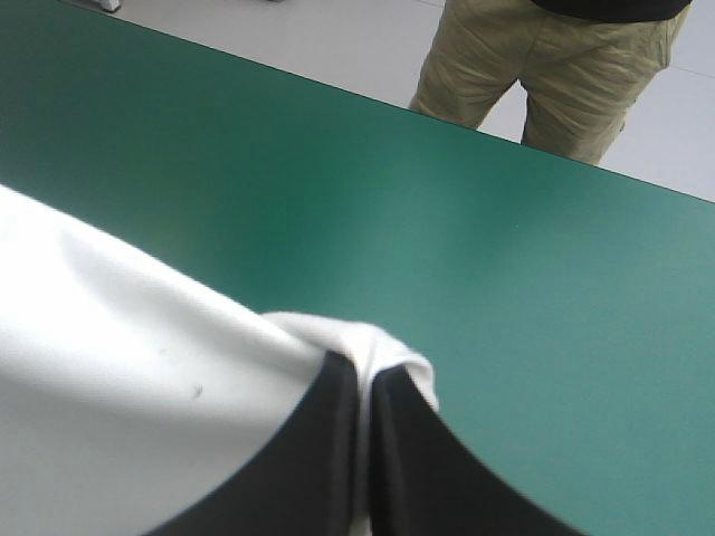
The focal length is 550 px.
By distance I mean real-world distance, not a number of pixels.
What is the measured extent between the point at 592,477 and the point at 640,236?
0.29 metres

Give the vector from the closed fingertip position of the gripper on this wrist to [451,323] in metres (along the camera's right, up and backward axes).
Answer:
(0.097, -0.051, -0.443)

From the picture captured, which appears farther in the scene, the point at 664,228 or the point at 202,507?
the point at 664,228

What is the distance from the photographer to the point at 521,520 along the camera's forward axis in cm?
6.2

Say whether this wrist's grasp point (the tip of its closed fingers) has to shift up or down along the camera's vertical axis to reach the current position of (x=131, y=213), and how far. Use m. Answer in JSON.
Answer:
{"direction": "up", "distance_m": 0.064}

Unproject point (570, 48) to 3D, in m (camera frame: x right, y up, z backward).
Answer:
(0.315, 0.284, -0.817)

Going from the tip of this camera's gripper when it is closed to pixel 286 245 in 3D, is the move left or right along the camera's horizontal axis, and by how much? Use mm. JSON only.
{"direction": "left", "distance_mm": 79}

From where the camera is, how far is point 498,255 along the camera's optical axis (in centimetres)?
62.0

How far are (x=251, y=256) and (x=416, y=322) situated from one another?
191 millimetres

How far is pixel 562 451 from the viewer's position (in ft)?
1.62

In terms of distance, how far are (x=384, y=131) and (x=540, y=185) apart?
210mm

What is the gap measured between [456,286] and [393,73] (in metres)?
1.65

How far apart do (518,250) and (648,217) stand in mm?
173

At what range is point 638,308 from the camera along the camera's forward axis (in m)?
0.59

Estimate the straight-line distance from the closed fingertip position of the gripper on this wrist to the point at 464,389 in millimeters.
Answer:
429

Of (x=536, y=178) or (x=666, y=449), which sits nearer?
(x=666, y=449)

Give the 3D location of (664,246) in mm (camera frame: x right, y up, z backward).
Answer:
(353, -5, -638)

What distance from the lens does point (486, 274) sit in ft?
1.98

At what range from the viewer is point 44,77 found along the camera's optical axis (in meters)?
0.76

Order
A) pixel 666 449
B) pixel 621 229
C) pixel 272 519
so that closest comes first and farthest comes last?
pixel 272 519
pixel 666 449
pixel 621 229

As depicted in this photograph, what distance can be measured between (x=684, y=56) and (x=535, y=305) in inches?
78.33

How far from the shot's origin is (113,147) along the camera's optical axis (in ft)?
2.25

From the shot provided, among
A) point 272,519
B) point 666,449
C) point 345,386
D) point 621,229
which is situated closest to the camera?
point 272,519

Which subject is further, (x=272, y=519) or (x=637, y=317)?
(x=637, y=317)

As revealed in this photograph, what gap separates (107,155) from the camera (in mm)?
676

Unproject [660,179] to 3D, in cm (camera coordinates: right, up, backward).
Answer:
(93.4, 19.3, -170.7)

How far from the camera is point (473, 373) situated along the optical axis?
1.754 feet
